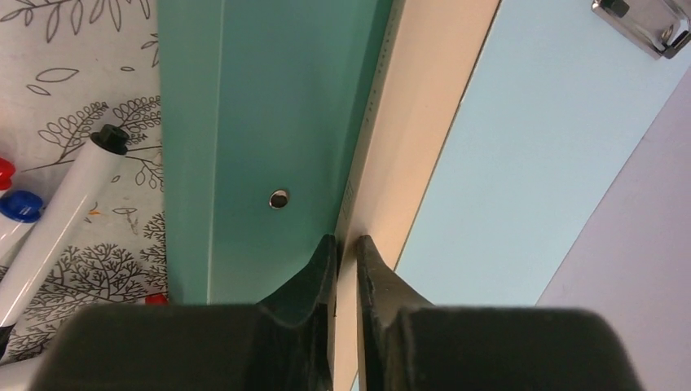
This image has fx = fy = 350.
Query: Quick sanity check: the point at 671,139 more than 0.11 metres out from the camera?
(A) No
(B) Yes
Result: (B)
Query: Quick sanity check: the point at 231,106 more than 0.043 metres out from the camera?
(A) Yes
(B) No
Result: (A)
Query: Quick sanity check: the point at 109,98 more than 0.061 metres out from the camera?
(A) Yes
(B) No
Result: (A)
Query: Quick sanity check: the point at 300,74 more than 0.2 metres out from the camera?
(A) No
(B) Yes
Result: (A)
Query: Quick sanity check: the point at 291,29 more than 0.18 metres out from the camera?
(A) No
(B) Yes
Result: (A)
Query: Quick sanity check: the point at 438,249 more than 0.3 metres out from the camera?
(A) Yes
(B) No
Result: (B)
